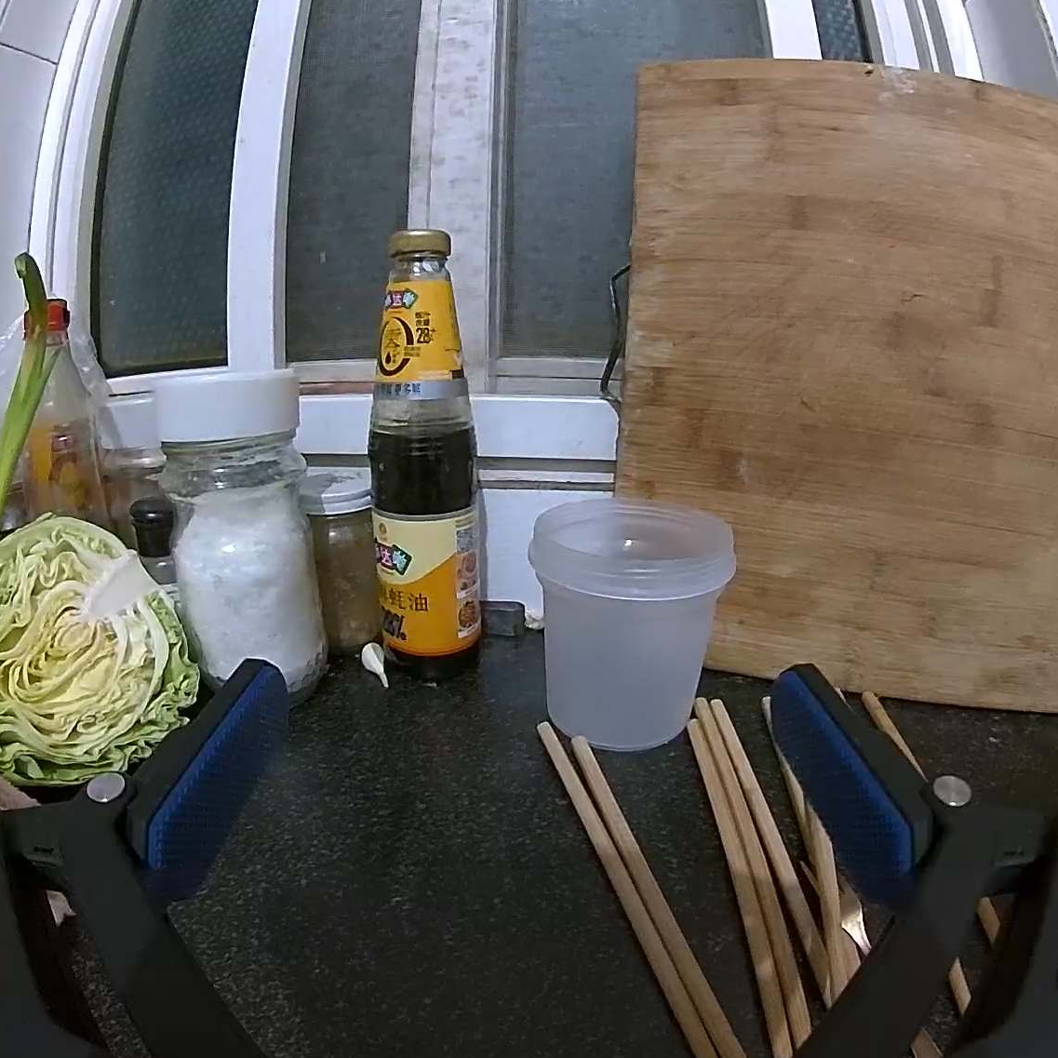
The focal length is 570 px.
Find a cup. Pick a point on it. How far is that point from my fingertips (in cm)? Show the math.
Where the fingertips would meet: pixel (523, 649), depth ≈ 13.1 cm
Cup: pixel (633, 577), depth ≈ 22.5 cm
Forward = object depth - fingertip depth = 22.5 - 13.1 = 9.4 cm
Right of the fingertips ≈ 4.4 cm
Down from the fingertips ≈ -0.4 cm
Total distance = √(forward² + right² + down²) = √(9.4² + 4.4² + (-0.4)²) = 10.4 cm
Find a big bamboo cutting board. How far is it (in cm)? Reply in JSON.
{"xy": [948, 338], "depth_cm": 23.5}
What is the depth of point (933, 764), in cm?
21.0
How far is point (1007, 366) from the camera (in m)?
0.220
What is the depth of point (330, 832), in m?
0.196
